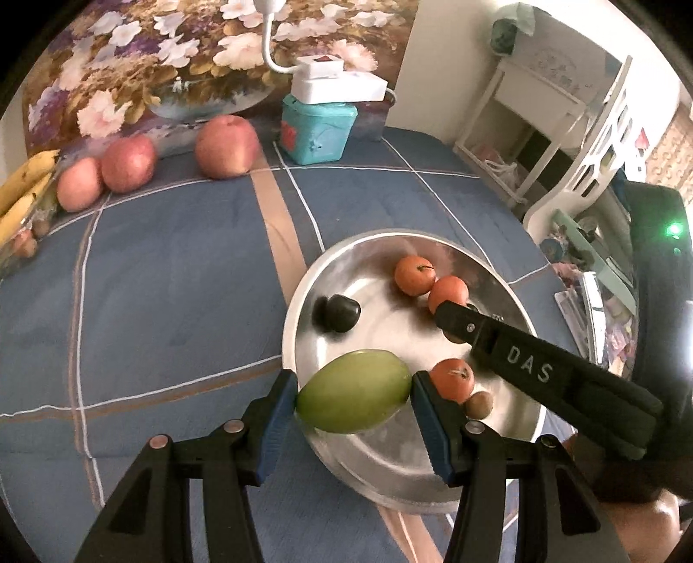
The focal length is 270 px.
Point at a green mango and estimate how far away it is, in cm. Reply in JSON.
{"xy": [353, 392], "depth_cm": 9.7}
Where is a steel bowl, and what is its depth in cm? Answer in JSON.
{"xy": [302, 285], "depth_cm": 17.5}
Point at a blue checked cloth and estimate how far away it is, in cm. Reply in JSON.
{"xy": [173, 269], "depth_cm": 18.3}
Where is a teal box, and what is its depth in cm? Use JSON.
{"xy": [315, 131], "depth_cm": 26.1}
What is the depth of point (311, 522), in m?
0.125
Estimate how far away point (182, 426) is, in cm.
13.4
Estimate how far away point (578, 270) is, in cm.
33.8
